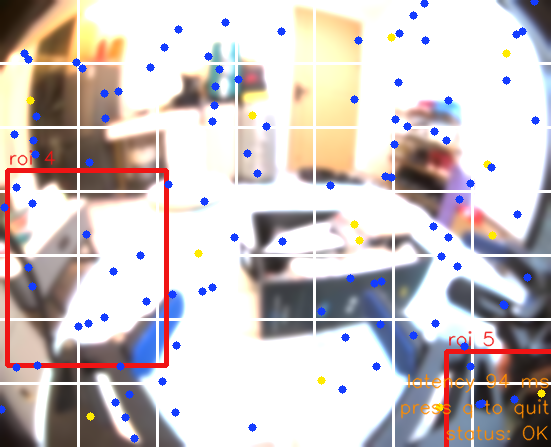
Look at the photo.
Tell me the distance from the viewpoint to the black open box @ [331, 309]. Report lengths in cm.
16.6

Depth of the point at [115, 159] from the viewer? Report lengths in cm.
162.2

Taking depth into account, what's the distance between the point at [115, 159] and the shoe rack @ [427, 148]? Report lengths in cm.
285.7

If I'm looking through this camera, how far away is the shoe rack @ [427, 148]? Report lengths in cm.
125.4

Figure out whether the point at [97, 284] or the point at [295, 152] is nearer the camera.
point at [97, 284]

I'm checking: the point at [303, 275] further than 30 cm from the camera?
no

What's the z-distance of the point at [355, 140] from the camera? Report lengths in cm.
237.7

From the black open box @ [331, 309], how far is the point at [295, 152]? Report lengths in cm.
239.5

